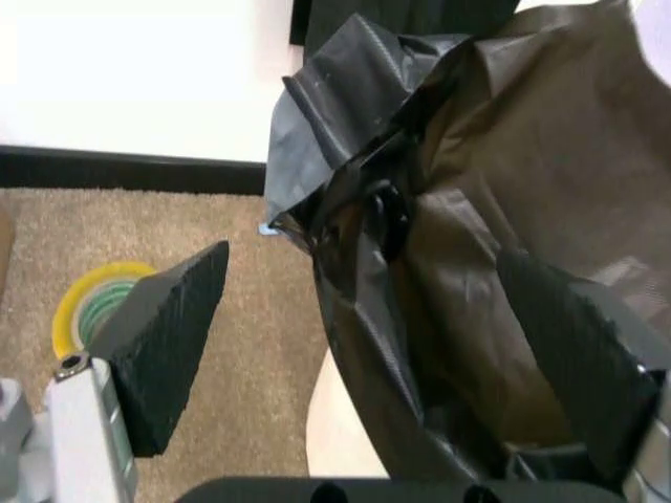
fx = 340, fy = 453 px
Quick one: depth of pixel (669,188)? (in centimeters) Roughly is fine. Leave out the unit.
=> 17
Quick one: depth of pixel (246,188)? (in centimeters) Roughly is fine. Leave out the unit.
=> 57
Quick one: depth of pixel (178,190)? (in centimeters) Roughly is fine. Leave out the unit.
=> 53
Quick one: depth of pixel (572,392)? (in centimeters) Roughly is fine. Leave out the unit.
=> 9
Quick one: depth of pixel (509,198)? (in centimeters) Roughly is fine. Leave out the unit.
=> 22
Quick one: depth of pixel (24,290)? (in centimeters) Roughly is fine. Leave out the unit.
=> 40
